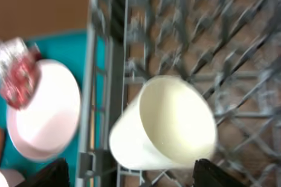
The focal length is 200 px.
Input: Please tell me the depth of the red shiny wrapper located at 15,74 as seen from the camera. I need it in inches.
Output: 14.5 inches
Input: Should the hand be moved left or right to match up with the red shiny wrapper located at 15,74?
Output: left
